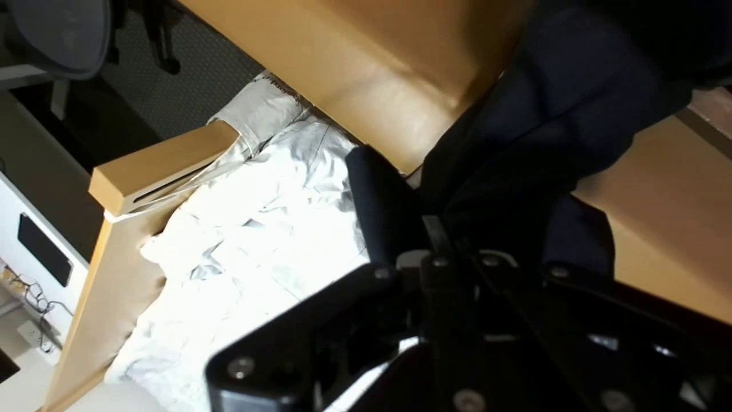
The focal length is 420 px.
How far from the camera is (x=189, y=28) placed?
144.9 centimetres

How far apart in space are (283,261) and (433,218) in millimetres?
787

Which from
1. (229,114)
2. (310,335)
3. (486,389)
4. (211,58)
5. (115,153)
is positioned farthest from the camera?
(115,153)

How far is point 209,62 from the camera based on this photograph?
58.34 inches

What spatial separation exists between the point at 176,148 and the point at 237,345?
654mm

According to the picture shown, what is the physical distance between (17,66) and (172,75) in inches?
26.04

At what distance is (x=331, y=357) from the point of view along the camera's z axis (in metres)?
0.104

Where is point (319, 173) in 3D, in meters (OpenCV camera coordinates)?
(-0.097, -0.067, 0.829)

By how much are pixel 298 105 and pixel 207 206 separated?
0.877 ft

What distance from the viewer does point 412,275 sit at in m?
0.129

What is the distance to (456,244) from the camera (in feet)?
0.507

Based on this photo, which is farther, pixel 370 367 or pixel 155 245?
pixel 155 245

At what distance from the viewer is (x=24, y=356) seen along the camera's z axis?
1.448m

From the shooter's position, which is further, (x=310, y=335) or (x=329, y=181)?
(x=329, y=181)

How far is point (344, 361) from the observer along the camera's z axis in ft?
0.379

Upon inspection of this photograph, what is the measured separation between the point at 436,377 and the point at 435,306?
0.025 meters

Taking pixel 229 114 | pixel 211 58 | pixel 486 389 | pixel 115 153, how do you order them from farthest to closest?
pixel 115 153, pixel 211 58, pixel 229 114, pixel 486 389

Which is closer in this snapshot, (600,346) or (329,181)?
(600,346)

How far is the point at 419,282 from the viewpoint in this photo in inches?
4.92

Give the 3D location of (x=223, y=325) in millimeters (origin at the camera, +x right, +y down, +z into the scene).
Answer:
(-392, 321, 1138)

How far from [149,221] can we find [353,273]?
2.463 ft

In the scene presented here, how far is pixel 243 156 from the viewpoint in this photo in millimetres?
783

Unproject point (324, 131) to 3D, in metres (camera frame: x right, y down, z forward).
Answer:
(-0.087, -0.149, 0.832)
